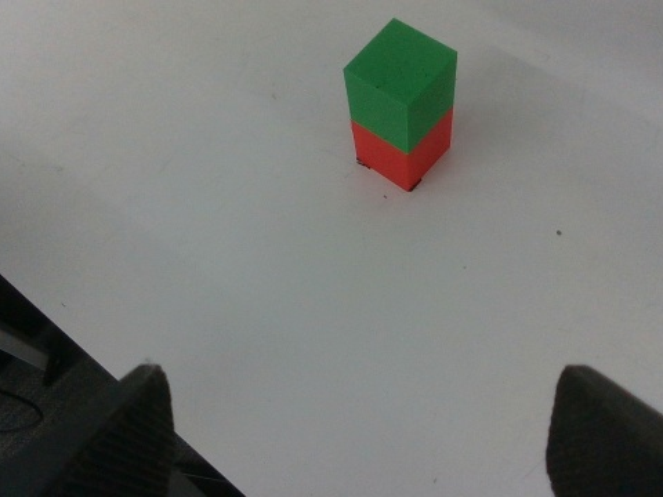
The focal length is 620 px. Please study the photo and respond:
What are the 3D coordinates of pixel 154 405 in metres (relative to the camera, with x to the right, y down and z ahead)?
(-0.030, 0.026, 0.106)

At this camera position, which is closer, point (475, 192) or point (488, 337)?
point (488, 337)

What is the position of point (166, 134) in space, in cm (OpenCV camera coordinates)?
(-13.5, -9.3, 51.2)

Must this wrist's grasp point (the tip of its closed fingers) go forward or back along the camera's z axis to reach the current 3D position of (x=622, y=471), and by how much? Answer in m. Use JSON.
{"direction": "back", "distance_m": 0.026}

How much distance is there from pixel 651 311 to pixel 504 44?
23.5 centimetres

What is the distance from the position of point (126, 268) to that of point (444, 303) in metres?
0.234

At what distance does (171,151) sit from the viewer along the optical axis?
0.504 metres

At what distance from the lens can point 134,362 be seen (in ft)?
1.423

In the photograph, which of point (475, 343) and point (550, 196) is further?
point (550, 196)

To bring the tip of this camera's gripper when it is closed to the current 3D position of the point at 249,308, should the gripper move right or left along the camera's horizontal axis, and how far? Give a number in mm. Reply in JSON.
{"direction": "left", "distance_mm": 63}

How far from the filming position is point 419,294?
0.425 meters

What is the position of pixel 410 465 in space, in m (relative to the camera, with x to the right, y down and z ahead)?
(0.048, 0.132, 0.381)

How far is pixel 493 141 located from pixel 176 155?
0.814ft

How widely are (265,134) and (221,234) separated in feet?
0.299

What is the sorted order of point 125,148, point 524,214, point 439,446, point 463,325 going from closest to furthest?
point 439,446
point 463,325
point 524,214
point 125,148

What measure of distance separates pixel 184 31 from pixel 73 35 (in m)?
0.107

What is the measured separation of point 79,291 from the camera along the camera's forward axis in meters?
0.463

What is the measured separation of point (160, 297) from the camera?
1.482 feet

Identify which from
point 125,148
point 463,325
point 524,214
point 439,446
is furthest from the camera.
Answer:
point 125,148

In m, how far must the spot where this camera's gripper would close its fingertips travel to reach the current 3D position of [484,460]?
0.288

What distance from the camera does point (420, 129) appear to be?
0.401m

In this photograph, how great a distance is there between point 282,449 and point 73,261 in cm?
21.6

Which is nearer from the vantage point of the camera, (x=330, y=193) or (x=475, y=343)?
(x=475, y=343)

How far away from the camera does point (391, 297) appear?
427 mm

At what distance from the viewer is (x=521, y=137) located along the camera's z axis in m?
0.464

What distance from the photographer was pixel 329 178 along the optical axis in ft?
1.550

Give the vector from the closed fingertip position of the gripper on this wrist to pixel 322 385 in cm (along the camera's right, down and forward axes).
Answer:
(-1.1, 5.8, 29.0)
